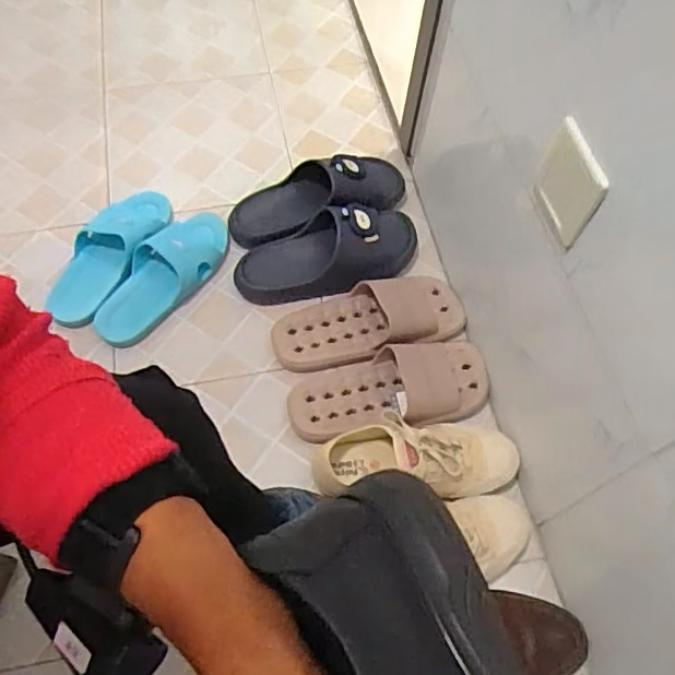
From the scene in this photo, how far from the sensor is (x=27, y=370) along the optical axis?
29.5 centimetres

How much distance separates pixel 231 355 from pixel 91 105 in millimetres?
627

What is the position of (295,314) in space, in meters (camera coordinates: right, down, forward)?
(-0.062, -0.035, 0.906)

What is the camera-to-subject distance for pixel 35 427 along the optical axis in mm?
289

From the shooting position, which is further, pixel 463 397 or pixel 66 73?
pixel 66 73

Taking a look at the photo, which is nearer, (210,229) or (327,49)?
(210,229)

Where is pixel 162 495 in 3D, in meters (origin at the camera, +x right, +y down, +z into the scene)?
(-0.079, 0.071, 0.280)

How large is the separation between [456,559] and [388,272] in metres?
0.650

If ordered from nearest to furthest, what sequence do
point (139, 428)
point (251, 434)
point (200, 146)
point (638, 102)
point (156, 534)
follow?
point (156, 534) → point (139, 428) → point (251, 434) → point (638, 102) → point (200, 146)

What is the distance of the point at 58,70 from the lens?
4.001 feet

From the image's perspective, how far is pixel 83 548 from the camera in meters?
0.277

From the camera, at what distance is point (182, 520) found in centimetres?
27.5

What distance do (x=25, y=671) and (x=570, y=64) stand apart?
107.5 centimetres

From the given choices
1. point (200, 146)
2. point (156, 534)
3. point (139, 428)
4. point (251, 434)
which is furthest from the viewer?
point (200, 146)

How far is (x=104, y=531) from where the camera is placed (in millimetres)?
271

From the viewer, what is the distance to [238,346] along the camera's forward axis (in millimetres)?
899

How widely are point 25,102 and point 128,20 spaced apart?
288 millimetres

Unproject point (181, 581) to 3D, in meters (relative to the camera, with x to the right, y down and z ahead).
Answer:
(-0.064, 0.101, 0.259)

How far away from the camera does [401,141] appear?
1079 mm

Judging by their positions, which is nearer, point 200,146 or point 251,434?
point 251,434

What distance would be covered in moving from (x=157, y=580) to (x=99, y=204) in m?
0.944

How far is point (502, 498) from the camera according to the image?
77.1 cm

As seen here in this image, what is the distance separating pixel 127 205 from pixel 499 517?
0.733m
